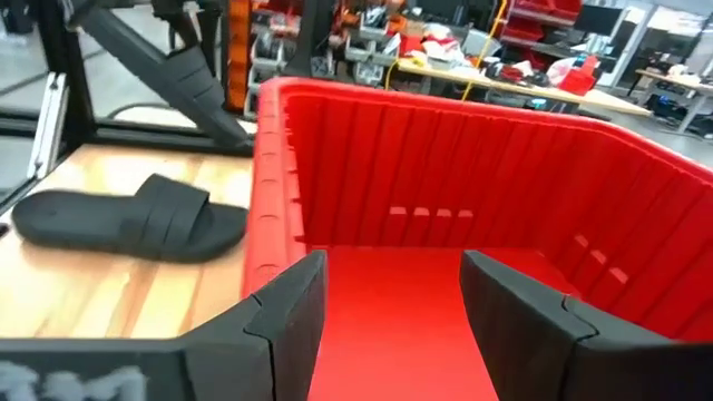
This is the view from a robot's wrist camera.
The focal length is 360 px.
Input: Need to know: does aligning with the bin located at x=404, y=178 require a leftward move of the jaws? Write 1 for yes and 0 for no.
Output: 0
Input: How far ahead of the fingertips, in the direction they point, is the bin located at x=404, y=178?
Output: Estimated 13.1 in.
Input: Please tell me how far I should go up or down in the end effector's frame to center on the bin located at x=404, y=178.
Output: You'd move 2.9 in down.
